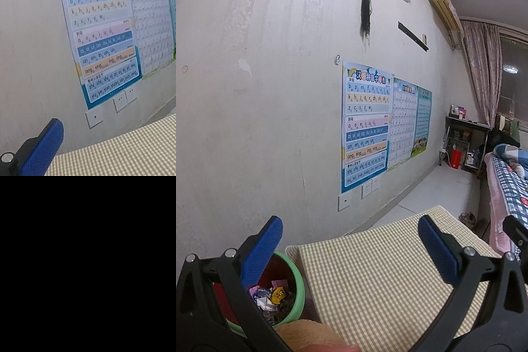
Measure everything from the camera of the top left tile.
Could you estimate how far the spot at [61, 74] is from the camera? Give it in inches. approx. 28.7 inches
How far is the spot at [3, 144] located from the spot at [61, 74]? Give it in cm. approx. 38.1 centimeters
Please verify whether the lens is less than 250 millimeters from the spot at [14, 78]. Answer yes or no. no
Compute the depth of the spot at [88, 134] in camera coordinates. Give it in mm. approx. 868 millimeters
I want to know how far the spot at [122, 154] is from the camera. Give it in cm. approx. 45.4 centimeters
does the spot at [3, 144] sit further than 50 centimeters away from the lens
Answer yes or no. yes
